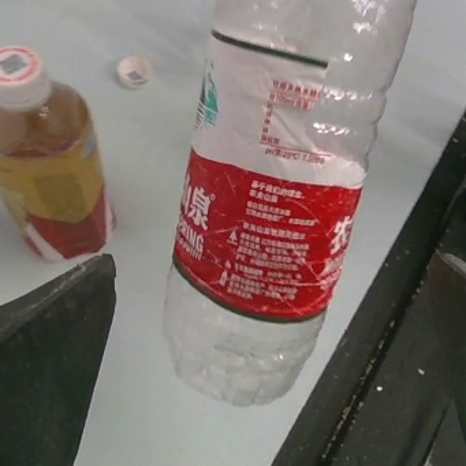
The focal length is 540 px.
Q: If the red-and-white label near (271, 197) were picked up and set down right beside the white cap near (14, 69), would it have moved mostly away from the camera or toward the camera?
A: away from the camera
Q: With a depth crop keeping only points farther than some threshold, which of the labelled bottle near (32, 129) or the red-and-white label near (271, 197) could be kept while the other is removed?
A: the labelled bottle
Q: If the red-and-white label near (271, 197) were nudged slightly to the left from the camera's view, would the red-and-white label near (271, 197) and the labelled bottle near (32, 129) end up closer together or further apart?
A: closer together
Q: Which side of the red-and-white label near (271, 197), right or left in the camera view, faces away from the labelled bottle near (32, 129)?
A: right
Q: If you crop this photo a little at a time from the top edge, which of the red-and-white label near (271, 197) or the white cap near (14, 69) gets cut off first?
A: the white cap
